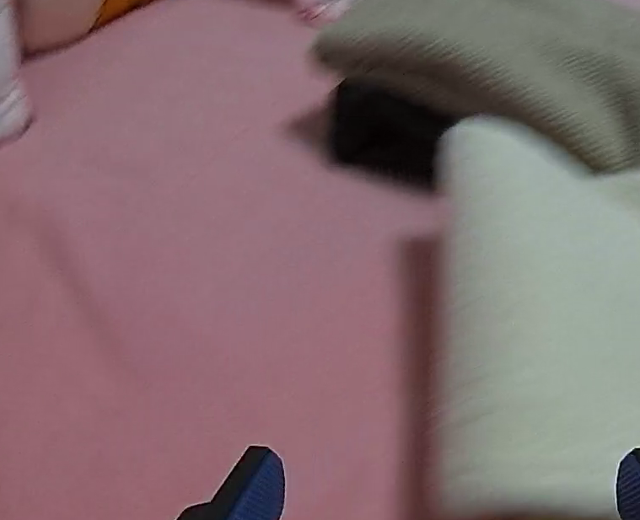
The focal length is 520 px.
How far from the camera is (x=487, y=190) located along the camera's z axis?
0.669 ft

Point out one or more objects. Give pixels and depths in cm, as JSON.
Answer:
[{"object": "sweater", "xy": [616, 297], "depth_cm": 17.4}, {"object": "sheet", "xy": [110, 297], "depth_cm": 22.1}]

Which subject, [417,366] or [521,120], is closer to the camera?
[417,366]

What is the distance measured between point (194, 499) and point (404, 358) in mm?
93

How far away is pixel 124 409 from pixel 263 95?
244mm

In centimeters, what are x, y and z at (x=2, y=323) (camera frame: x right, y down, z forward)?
(-15.4, 2.4, 21.3)

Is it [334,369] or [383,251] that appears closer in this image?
[334,369]

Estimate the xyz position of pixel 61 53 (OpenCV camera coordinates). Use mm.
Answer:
(-284, -219, 472)

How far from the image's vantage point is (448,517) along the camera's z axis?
143 millimetres

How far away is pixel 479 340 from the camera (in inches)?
6.53

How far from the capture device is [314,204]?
26.2cm

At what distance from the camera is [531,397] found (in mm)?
148

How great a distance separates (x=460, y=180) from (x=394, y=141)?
0.08 meters

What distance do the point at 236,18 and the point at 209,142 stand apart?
0.798ft

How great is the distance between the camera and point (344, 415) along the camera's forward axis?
0.574 ft

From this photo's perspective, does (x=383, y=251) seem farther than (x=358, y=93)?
No

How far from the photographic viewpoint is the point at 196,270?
23.0 centimetres

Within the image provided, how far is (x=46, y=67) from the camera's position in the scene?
0.45 meters
